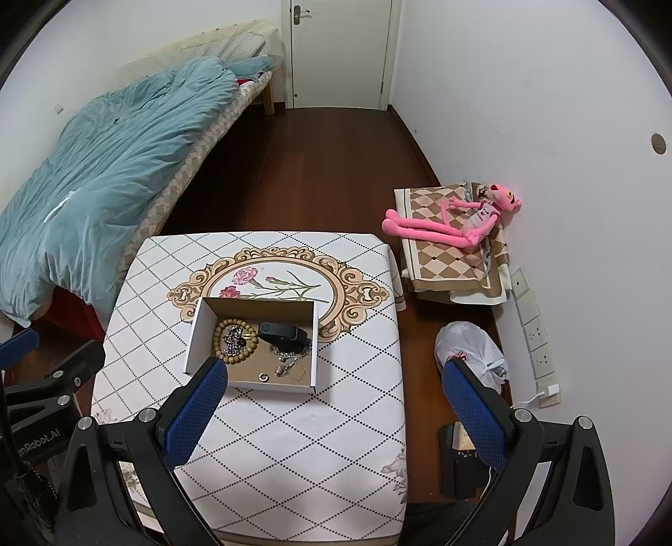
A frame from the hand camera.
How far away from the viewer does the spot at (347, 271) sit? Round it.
0.5 meters
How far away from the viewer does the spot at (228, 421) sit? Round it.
0.3 meters
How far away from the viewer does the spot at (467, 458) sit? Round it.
0.6 meters
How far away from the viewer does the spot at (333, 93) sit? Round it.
1.9 meters
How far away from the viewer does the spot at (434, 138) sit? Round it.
1.2 meters
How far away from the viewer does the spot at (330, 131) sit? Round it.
1.7 meters
